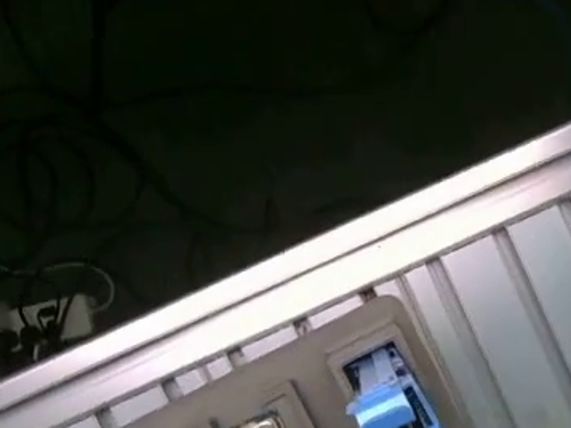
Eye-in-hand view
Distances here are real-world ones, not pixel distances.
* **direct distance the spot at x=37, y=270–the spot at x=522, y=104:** 95 cm
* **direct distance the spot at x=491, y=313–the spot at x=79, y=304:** 99 cm
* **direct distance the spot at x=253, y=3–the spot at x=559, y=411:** 103 cm
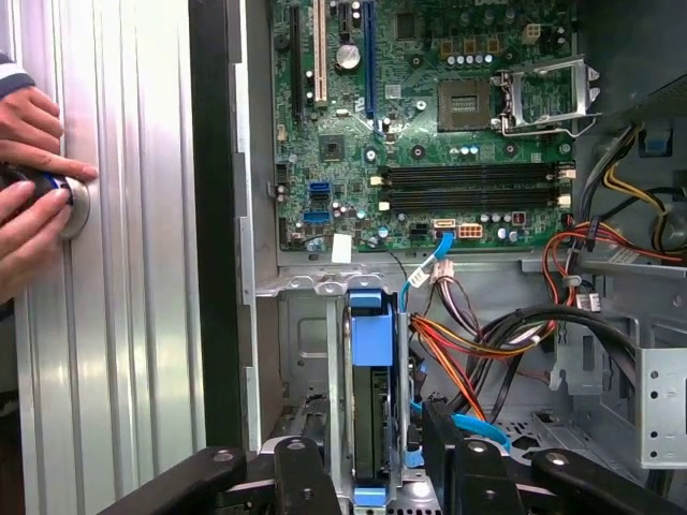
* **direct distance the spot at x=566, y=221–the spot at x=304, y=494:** 33 cm
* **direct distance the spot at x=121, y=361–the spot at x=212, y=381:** 24 cm
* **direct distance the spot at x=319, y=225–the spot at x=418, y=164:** 10 cm
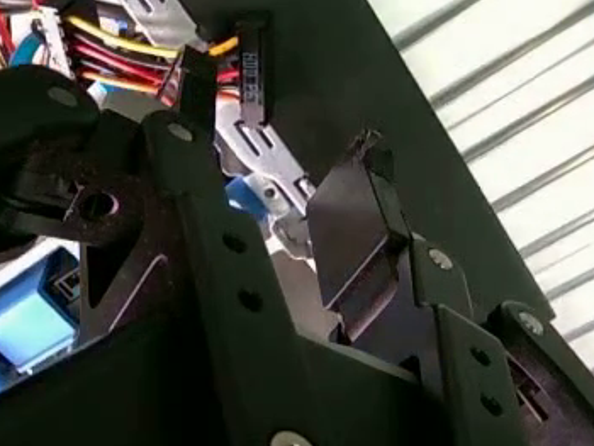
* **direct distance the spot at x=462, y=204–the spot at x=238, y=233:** 11 cm
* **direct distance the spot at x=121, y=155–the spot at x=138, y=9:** 6 cm
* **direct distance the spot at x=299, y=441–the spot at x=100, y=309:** 5 cm
